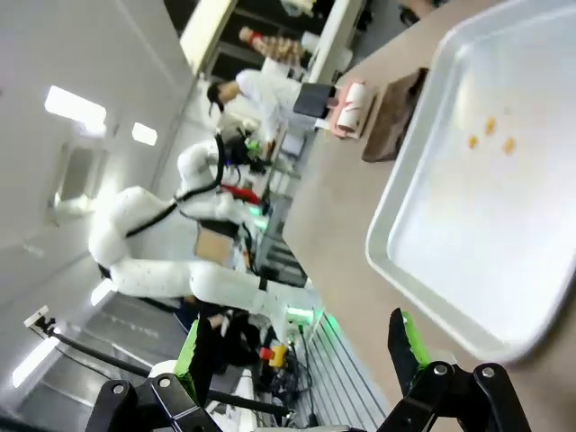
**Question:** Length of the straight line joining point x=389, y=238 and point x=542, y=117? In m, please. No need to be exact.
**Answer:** ~0.25 meters

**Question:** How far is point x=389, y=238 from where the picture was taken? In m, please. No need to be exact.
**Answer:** ~0.42 meters

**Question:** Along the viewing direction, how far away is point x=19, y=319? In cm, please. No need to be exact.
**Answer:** ~217 centimeters

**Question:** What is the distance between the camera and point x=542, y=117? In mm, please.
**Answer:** ~220 millimeters

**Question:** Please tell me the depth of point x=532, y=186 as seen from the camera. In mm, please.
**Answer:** ~220 millimeters

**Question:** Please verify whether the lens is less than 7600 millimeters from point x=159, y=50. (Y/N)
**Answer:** Y

